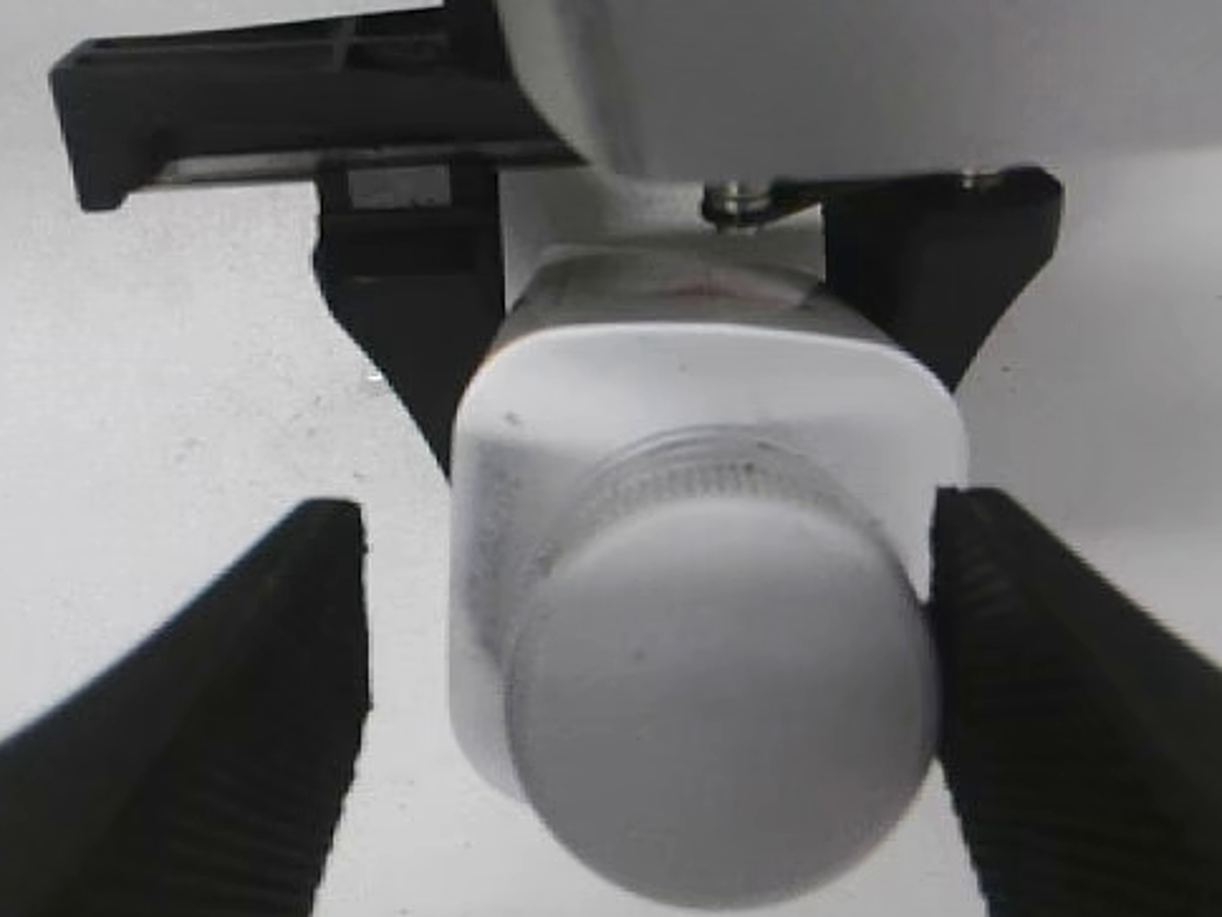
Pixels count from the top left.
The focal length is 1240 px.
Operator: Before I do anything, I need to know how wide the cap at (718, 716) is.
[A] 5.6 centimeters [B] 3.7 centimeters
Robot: B
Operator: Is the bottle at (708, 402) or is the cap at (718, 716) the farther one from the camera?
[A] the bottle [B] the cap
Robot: A
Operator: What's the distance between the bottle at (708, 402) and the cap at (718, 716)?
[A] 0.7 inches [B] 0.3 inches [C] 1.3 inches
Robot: C
